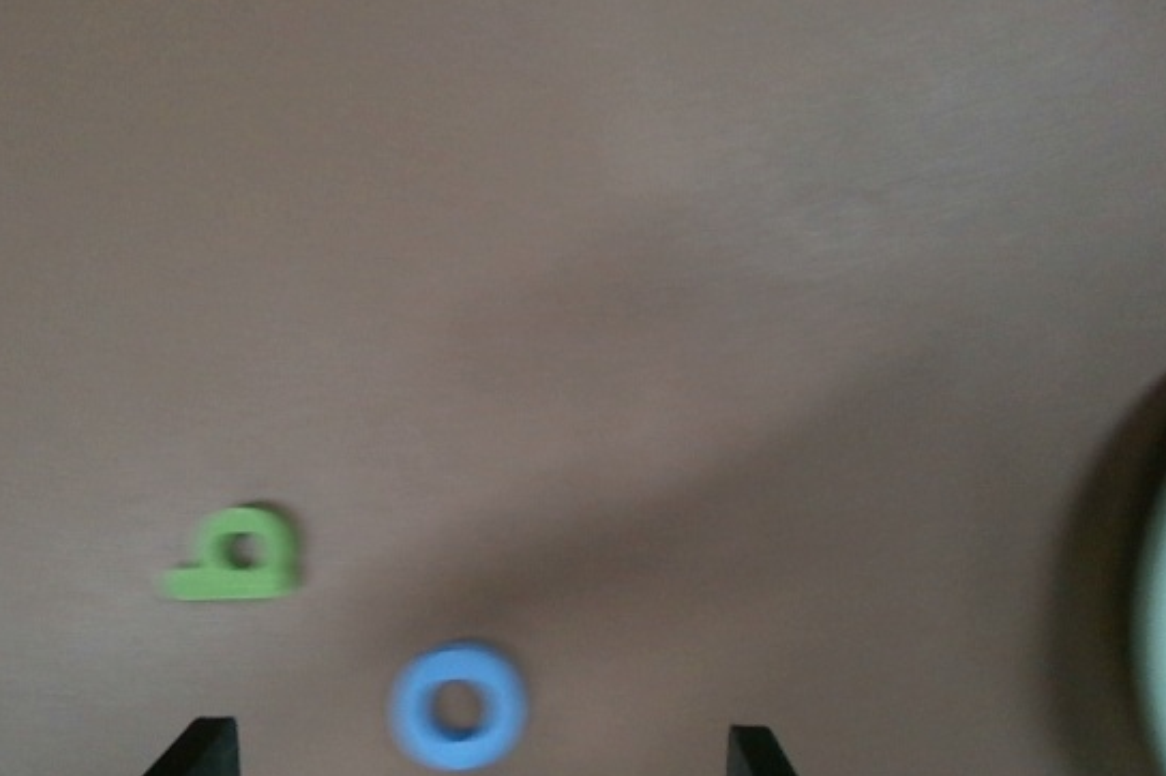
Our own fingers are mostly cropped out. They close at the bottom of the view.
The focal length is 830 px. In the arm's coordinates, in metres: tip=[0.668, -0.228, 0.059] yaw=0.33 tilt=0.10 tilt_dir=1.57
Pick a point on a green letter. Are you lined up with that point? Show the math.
Green letter: at (234, 554)
Where the gripper would land: (491, 682)
Error right in the picture: about -0.068 m
Error up in the picture: about 0.036 m
Picture right, in the arm's axes = (cos(yaw), sin(yaw)) = (cos(0.33), sin(0.33)) = (0.946, 0.324)
Picture up, in the arm's axes = (-sin(yaw), cos(yaw)) = (-0.324, 0.946)
Move = error right * picture right + error up * picture up = -0.068 * (0.946, 0.324) + 0.036 * (-0.324, 0.946) = (-0.076, 0.012) m
New position = tip + move = (0.668, -0.228) + (-0.076, 0.012) = (0.592, -0.216) m
Distance to move = sqrt((-0.076)^2 + 0.012^2) = 0.077 m
Lined up (within 0.02 m)? 0.077 >= 0.02, so no
